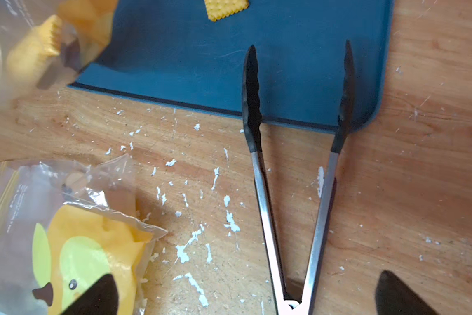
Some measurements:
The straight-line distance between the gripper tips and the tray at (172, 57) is 28.0 cm.
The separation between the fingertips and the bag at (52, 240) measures 23.7 cm.
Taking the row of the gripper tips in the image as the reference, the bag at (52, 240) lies above it.
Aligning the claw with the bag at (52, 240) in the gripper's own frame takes 17.7 cm left and 10.5 cm down.
